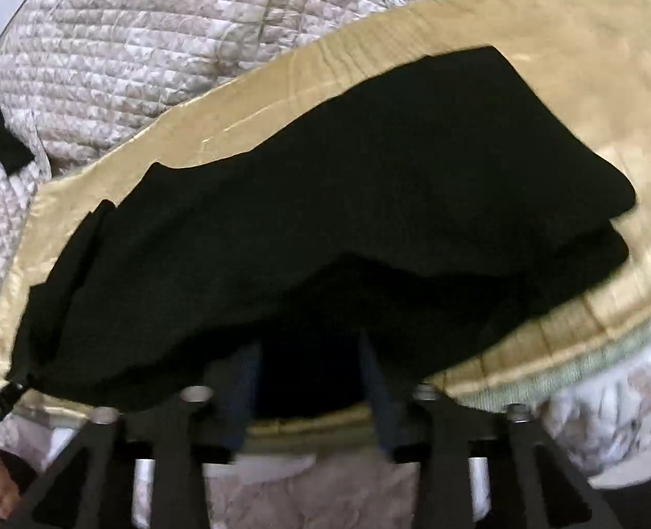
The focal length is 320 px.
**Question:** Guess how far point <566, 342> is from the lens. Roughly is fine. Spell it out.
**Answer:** Nine centimetres

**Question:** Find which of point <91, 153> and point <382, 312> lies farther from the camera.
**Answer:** Point <91, 153>

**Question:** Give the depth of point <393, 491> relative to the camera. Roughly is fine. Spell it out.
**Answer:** Ten centimetres

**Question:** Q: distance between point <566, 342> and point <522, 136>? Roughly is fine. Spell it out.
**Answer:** Nine centimetres

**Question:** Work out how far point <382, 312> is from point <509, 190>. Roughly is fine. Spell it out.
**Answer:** Seven centimetres

